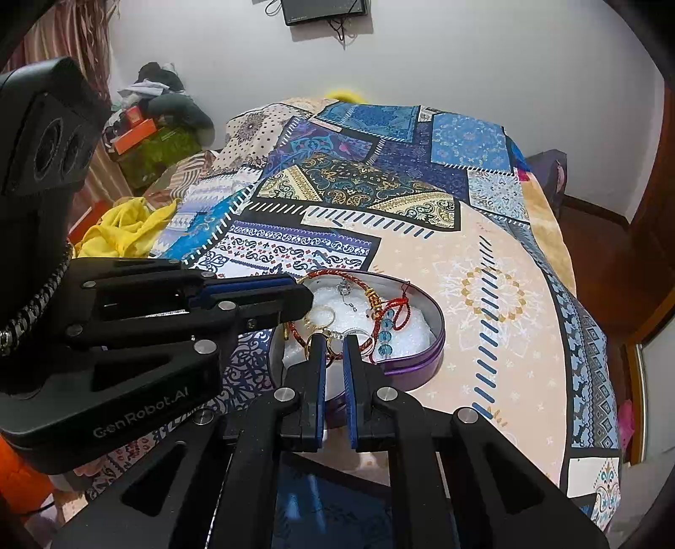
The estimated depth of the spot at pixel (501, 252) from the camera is 20.2 centimetres.
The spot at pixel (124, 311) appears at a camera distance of 9.2 centimetres.
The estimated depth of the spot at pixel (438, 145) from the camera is 51.2 centimetres.
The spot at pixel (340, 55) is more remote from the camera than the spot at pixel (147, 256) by 46.2 centimetres.
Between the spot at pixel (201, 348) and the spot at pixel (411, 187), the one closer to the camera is the spot at pixel (201, 348).
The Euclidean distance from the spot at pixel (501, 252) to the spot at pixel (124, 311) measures 27.9 centimetres.
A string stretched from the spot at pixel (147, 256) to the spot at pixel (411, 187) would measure 54.2 centimetres.
